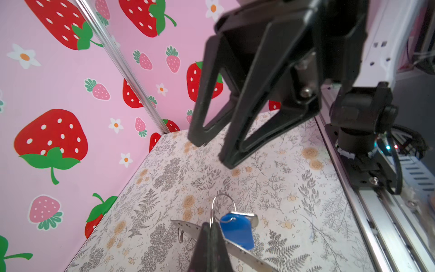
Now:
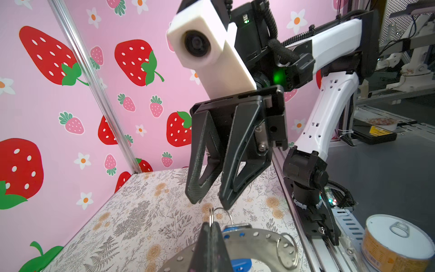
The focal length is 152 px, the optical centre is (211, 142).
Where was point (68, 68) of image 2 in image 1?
[79, 29]
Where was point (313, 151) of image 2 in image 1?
[380, 82]
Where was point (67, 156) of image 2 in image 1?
[101, 121]
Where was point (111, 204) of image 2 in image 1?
[148, 162]
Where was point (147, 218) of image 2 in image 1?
[180, 173]
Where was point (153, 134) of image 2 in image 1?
[175, 92]
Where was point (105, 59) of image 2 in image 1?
[111, 11]
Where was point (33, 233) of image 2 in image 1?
[91, 187]
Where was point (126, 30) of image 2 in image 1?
out of view
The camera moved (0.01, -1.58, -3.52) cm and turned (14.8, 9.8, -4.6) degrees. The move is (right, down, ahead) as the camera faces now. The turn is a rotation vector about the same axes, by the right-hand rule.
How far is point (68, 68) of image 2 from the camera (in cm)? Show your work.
In image 1: (79, 29)
Lens distortion: small, but non-square pixels can throw off triangulation
Estimated depth ≈ 61.5 cm
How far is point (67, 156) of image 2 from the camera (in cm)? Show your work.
In image 1: (101, 121)
Lens distortion: small
Without the rotation = (101, 121) rotated by (-14.8, -9.8, 4.6) degrees = (58, 149)
Shift in x = 58 − 67 = -9 px, too small to triangulate
Estimated depth ≈ 57.3 cm
